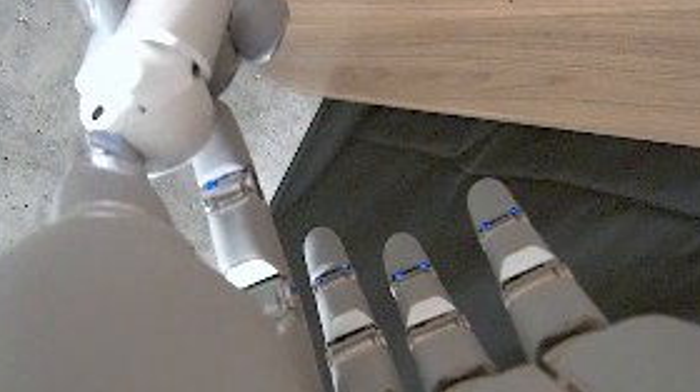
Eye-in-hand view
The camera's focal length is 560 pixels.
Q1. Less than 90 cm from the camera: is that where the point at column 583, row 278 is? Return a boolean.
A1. True

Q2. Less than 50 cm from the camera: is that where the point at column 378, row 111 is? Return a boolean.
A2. False

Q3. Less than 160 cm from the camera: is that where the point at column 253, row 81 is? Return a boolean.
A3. True

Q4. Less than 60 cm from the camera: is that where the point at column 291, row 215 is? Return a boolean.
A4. False

